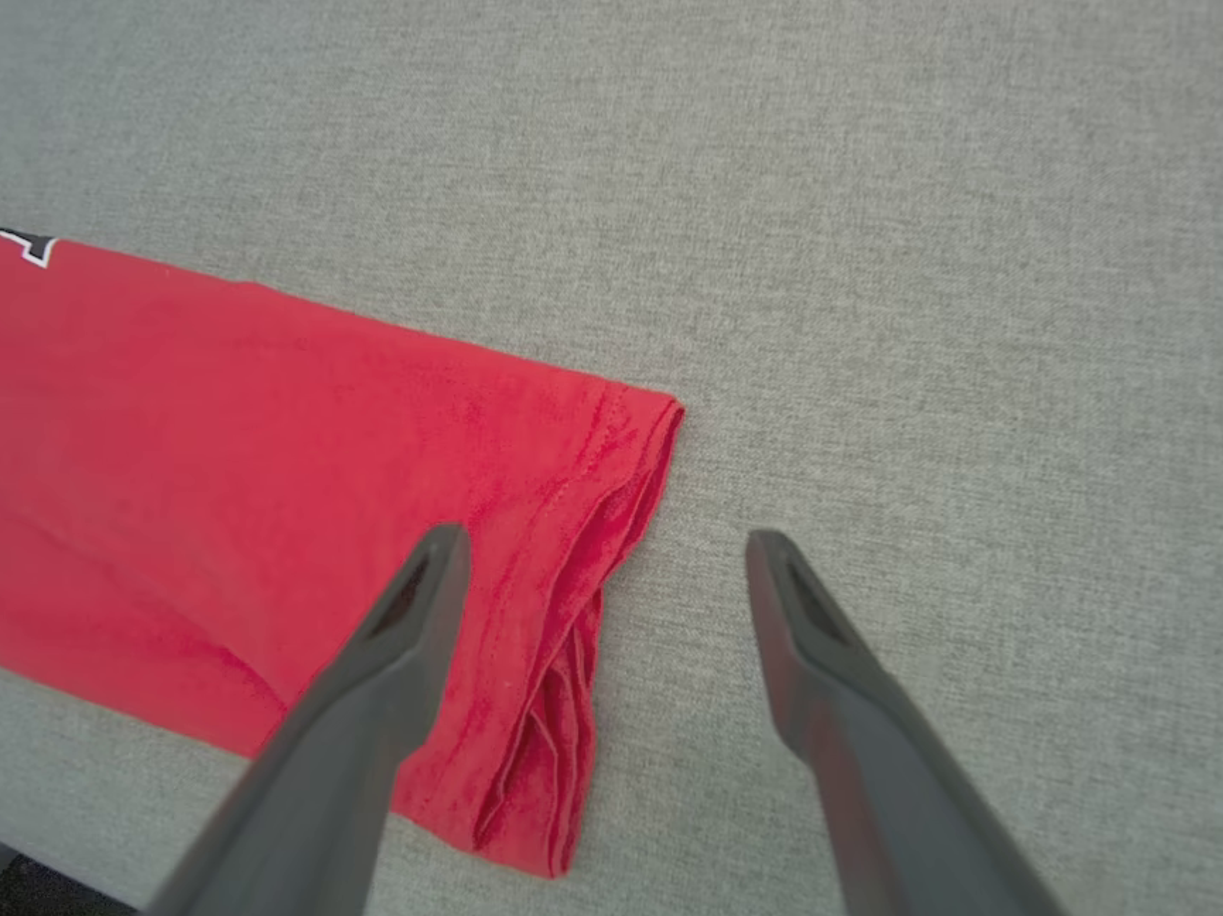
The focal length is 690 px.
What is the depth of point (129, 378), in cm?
22.8
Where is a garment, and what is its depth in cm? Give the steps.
Pixel: (214, 429)
Endpoints: (92, 702), (210, 277)
Size in pixels = √((210 - 92)² + (702 - 277)²) = 441 px
Physical size ≈ 14.4 cm
Distance = focal length × physical size / size in pixels = 690 × 14.4 / 441 = 22.5 cm
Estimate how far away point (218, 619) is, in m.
0.204
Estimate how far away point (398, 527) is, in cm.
19.6
